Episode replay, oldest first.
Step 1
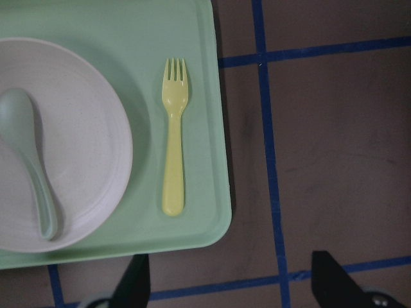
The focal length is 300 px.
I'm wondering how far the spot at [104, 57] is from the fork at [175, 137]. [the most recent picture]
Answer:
10 cm.
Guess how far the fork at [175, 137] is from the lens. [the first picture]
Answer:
30 cm.
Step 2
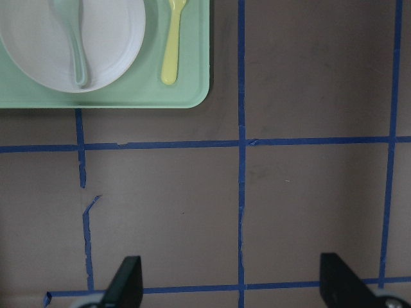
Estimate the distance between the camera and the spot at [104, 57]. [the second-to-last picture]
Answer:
29 cm.
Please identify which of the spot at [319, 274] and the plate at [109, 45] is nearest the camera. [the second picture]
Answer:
The plate at [109, 45].
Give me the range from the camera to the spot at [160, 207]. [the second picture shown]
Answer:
47 cm.
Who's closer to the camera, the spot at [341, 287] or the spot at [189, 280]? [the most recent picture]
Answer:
The spot at [341, 287].
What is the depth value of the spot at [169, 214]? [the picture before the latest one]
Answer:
31 cm.
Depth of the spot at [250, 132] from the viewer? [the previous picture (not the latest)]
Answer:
31 cm.
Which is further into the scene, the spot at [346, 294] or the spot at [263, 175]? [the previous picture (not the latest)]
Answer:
The spot at [263, 175].
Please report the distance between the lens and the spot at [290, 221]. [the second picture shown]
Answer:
48 cm.
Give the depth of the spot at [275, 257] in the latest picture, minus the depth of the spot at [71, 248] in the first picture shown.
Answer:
18 cm.
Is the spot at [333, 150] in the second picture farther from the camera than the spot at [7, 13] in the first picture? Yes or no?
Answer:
Yes.
